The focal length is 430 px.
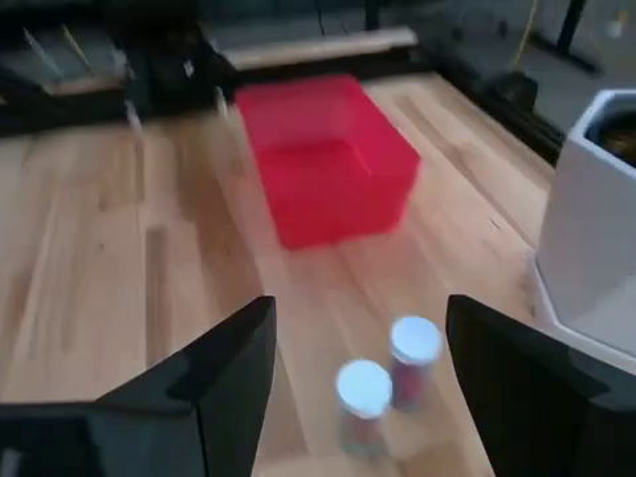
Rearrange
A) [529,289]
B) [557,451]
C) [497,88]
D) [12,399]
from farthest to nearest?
1. [497,88]
2. [529,289]
3. [12,399]
4. [557,451]

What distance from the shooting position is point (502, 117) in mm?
504

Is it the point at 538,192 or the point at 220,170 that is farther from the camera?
the point at 220,170

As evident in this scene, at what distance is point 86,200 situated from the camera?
418 millimetres

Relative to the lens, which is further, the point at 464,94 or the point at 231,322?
the point at 464,94

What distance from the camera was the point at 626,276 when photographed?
0.21 metres

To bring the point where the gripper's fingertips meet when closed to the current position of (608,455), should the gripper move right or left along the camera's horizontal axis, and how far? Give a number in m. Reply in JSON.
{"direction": "right", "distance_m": 0.024}

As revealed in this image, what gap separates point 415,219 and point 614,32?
12.519 ft

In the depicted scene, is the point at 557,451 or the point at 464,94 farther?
the point at 464,94

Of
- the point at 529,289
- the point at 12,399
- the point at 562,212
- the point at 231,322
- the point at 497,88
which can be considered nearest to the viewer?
the point at 231,322

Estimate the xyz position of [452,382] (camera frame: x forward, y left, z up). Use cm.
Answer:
(26.8, -8.5, -9.0)

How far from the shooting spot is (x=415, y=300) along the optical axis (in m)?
0.32

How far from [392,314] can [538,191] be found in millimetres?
211

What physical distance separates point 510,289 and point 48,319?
0.34 metres

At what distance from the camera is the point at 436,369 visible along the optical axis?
276 millimetres

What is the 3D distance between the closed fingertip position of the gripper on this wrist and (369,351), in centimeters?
18.7

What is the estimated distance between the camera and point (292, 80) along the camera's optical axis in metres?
0.59

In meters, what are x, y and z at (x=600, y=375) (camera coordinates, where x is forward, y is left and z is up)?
(0.064, -0.043, -0.021)

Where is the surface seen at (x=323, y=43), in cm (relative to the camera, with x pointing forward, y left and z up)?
(69.3, -1.0, 31.5)

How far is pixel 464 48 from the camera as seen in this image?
9.895 feet

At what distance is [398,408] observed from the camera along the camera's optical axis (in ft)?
0.84

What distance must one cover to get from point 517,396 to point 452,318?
3.0 centimetres

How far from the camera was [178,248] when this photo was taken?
36.6cm

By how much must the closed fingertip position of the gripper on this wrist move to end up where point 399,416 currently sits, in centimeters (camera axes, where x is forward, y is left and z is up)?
(14.5, -3.6, -8.7)

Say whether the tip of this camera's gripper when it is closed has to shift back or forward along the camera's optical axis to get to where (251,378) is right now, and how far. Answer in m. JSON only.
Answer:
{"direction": "back", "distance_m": 0.026}

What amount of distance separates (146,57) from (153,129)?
0.08 meters

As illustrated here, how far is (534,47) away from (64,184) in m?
3.38
